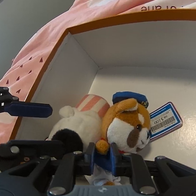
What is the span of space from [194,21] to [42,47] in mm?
435

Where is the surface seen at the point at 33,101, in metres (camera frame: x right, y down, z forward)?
(-0.091, 0.004, 0.205)

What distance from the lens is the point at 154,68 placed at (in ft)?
0.817

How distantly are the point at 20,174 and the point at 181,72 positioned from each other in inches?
9.73

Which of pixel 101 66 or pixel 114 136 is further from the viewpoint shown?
pixel 101 66

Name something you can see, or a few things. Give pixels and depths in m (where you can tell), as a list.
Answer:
- white plush (79,121)
- blue price tag (164,121): 0.198 m
- dog (126,123): 0.141 m

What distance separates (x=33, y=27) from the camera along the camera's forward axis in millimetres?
1259

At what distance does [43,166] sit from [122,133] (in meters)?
0.083

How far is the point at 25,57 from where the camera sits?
448 mm

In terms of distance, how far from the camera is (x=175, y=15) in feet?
0.465

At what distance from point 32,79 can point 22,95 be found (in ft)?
0.172

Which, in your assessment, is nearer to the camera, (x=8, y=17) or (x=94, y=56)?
(x=94, y=56)

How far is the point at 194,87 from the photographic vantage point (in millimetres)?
199

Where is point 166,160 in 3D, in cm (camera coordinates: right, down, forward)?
(4.3, 3.8, 8.3)

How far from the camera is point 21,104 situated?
0.158 metres

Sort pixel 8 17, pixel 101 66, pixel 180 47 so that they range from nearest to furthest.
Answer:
pixel 180 47, pixel 101 66, pixel 8 17

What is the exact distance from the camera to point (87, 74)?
295mm

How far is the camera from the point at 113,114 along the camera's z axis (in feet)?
0.484
